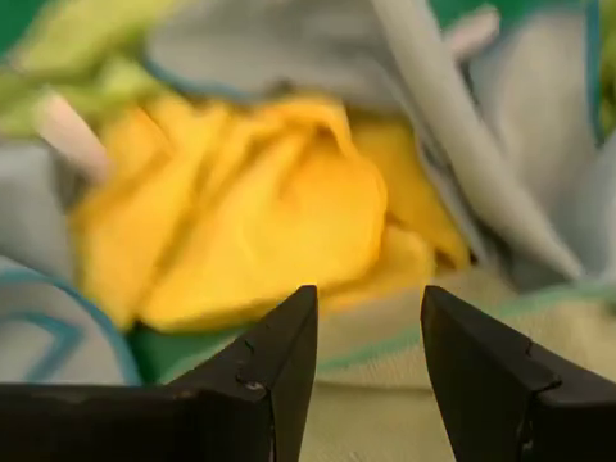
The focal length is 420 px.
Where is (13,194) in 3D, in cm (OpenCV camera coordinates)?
(-13.6, -1.7, 19.5)

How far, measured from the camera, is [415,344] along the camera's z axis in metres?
0.17

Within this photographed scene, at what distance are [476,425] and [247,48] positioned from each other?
246 millimetres

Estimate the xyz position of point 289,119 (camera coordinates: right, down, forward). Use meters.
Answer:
(-0.010, -0.061, 0.230)

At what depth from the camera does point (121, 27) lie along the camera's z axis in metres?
0.26

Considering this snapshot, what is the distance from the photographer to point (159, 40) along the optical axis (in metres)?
0.26

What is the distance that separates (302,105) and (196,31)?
9.4 cm

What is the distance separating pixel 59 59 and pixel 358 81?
0.573 ft

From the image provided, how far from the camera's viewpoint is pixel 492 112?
222 mm

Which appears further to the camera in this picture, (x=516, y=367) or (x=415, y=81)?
(x=415, y=81)

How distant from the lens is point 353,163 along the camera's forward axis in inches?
8.59

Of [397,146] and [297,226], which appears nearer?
[297,226]

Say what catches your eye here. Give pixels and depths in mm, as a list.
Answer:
- yellow towel (254, 218): 216 mm

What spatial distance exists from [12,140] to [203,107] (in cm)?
10.2

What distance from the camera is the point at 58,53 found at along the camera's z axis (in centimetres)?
24.7

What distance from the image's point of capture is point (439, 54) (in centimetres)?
18.7

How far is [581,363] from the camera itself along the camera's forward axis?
14.6 centimetres

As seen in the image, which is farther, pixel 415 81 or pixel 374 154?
pixel 374 154
